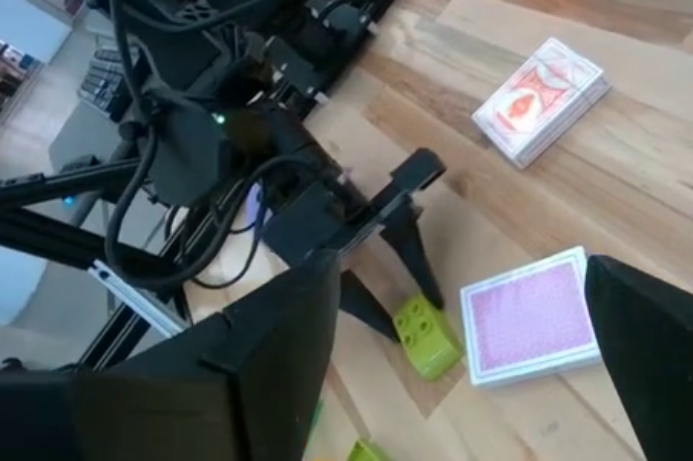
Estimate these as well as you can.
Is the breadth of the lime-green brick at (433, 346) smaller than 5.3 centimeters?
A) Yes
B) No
A) Yes

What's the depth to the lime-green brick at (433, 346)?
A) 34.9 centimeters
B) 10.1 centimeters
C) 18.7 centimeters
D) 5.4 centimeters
A) 34.9 centimeters

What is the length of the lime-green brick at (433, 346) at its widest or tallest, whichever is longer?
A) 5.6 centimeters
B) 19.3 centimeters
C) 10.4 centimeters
A) 5.6 centimeters

